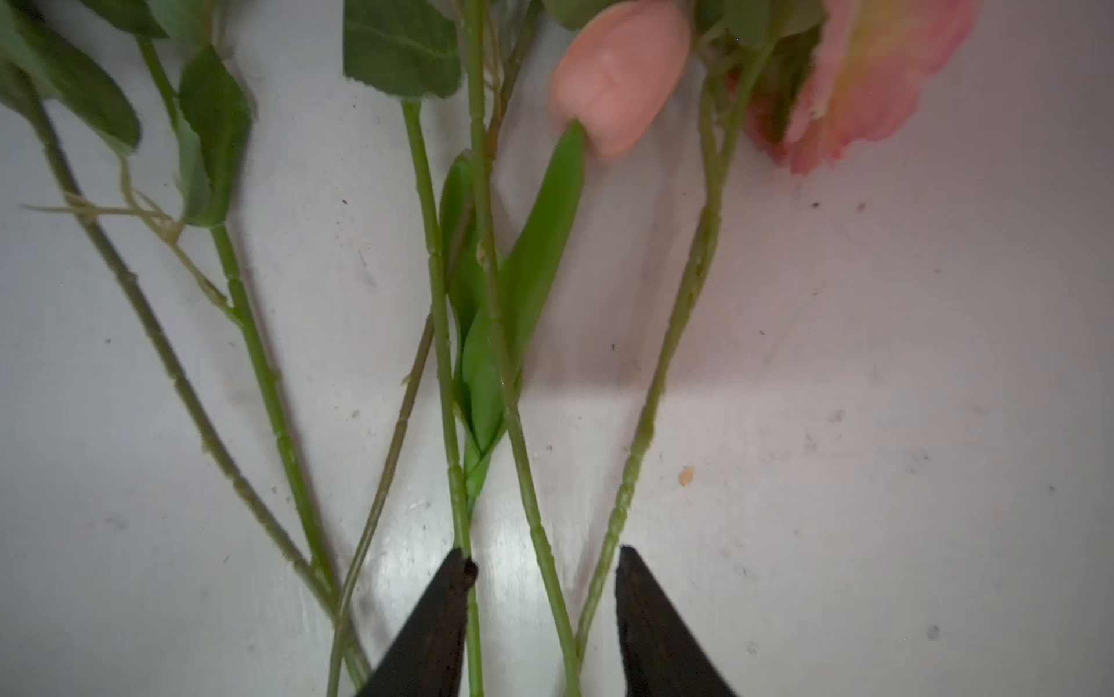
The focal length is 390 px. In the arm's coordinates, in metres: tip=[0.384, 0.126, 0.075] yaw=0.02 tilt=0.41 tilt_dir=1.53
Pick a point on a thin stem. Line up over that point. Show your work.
Thin stem: pixel (512, 412)
Going straight down, the gripper lands at: (537, 475)
Error right in the image ≈ -0.009 m
Error up in the image ≈ 0.026 m
Image right, in the arm's axes = (cos(yaw), sin(yaw)) = (cos(0.02), sin(0.02)) = (1.000, 0.020)
Image up, in the arm's axes = (-sin(yaw), cos(yaw)) = (-0.020, 1.000)
Move = error right × image right + error up × image up = -0.009 × (1.000, 0.020) + 0.026 × (-0.020, 1.000) = (-0.010, 0.026) m
Goal = tip + move = (0.384, 0.126) + (-0.010, 0.026) = (0.374, 0.152) m
Length of the move = √((-0.010)² + 0.026²) = 0.028 m
Already lined up (within 0.02 m)? 0.028 ≥ 0.02, so no
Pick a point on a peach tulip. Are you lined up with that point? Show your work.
Peach tulip: pixel (617, 76)
Going straight down, the gripper lands at: (537, 475)
Error right in the image ≈ 0.023 m
Error up in the image ≈ 0.125 m
Image right, in the arm's axes = (cos(yaw), sin(yaw)) = (cos(0.02), sin(0.02)) = (1.000, 0.020)
Image up, in the arm's axes = (-sin(yaw), cos(yaw)) = (-0.020, 1.000)
Move = error right × image right + error up × image up = 0.023 × (1.000, 0.020) + 0.125 × (-0.020, 1.000) = (0.021, 0.125) m
Goal = tip + move = (0.384, 0.126) + (0.021, 0.125) = (0.405, 0.251) m
Length of the move = √(0.021² + 0.125²) = 0.127 m
Lined up (within 0.02 m)? 0.127 ≥ 0.02, so no
